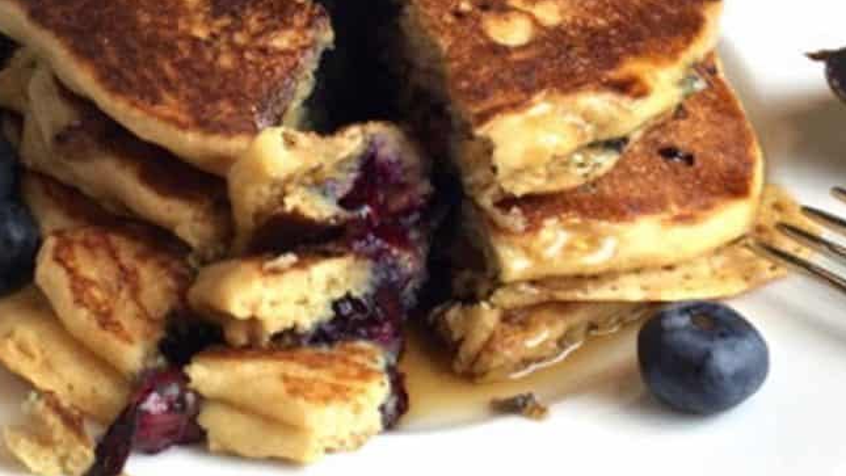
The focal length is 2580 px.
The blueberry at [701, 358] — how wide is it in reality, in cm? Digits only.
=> 1.6
